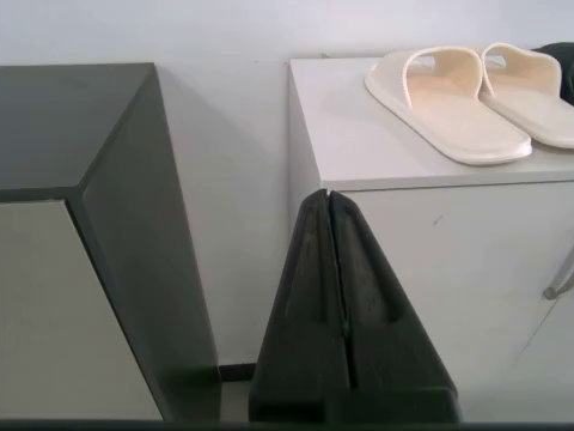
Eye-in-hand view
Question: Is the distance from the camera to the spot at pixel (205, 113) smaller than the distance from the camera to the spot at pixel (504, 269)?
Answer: no

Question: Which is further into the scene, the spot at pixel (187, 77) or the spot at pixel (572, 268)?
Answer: the spot at pixel (187, 77)

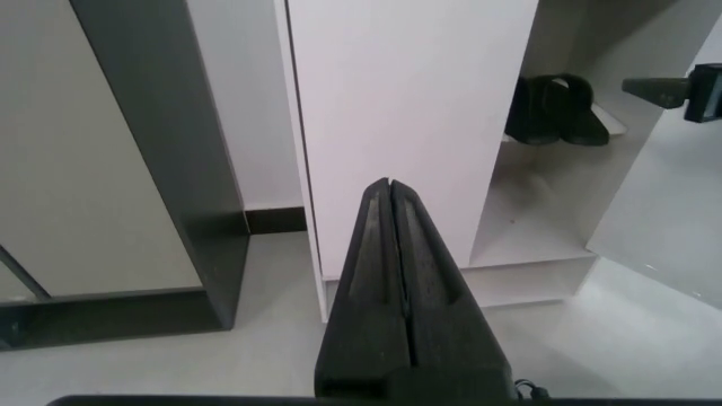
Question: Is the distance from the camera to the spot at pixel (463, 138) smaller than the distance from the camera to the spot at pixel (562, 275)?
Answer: yes

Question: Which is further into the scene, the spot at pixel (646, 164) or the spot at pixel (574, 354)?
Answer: the spot at pixel (574, 354)

